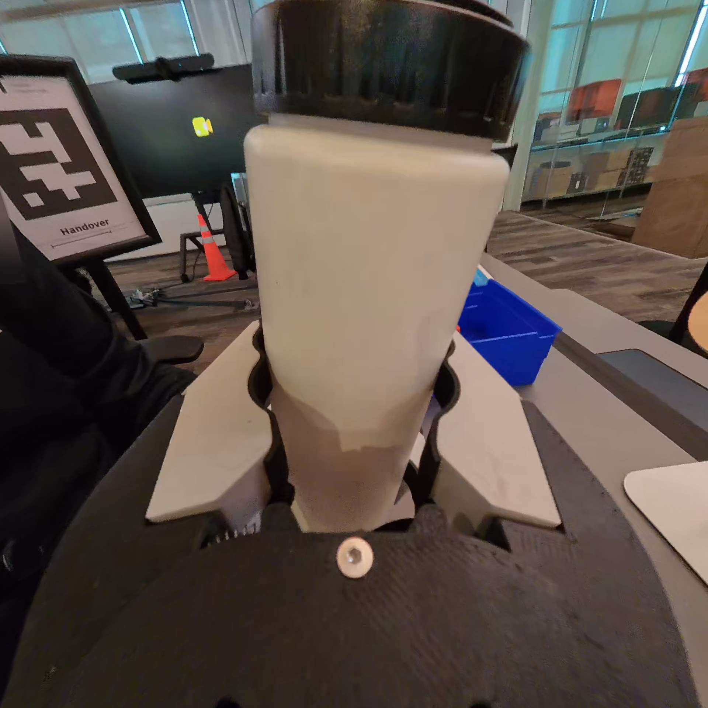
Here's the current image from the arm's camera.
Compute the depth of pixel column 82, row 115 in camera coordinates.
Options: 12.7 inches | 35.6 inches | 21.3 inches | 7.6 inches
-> 21.3 inches
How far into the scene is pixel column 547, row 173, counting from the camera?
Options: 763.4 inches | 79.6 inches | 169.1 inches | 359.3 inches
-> 169.1 inches
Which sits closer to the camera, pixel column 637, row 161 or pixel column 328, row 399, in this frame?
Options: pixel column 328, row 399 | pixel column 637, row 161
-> pixel column 328, row 399
